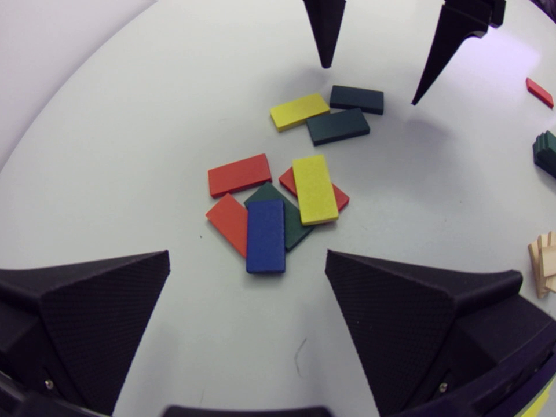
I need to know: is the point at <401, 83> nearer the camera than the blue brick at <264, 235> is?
No.

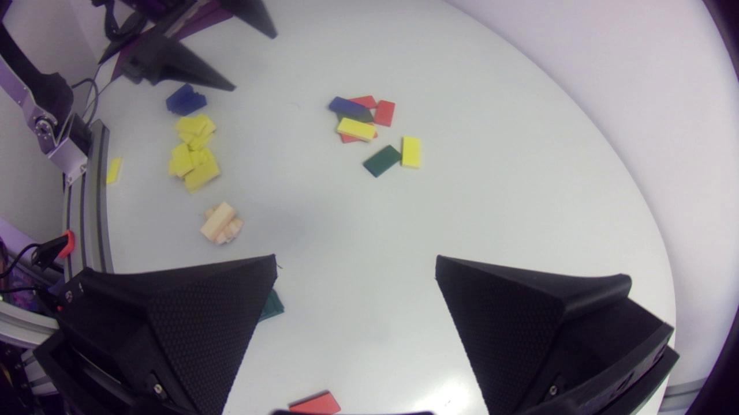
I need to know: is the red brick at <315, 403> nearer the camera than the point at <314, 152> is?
Yes.

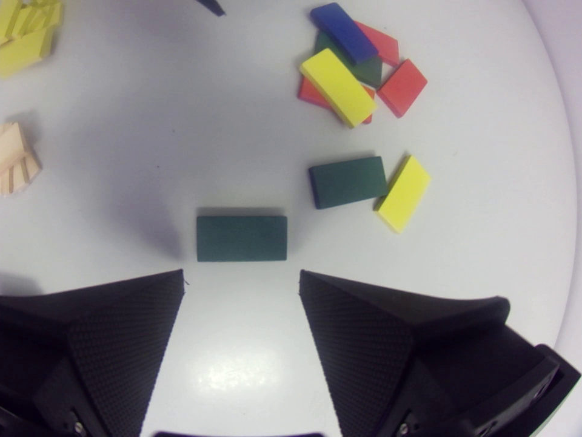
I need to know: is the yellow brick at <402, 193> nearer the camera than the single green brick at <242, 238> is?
No.

